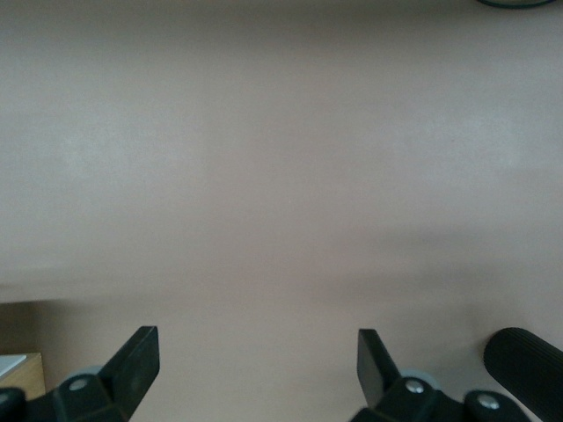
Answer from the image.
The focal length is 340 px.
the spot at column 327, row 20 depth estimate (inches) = 19.6
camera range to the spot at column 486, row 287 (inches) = 21.3
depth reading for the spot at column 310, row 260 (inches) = 20.8
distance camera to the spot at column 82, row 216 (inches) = 20.1
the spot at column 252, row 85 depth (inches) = 19.8
